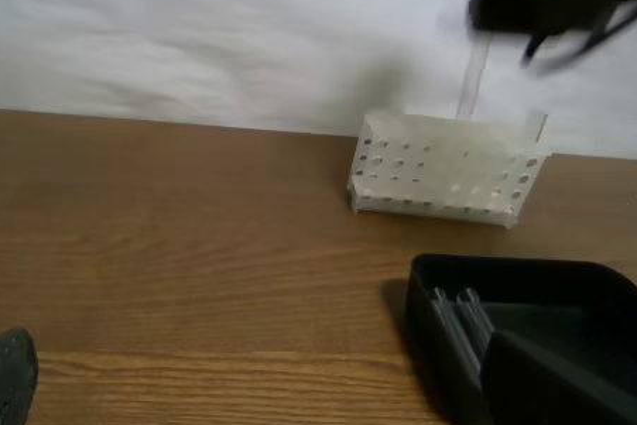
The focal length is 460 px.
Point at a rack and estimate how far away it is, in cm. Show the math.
Location: (451, 177)
Edges: (351, 168), (540, 170)
Size in pixels = √((540 − 351)² + (170 − 168)²) = 189 px
True size ≈ 19.9 cm
Depth = focal length × true size ÷ size in pixels = 460 × 19.9 ÷ 189 = 48.4 cm
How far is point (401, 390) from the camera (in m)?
0.297
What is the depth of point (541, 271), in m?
0.364
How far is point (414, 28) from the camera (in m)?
0.588
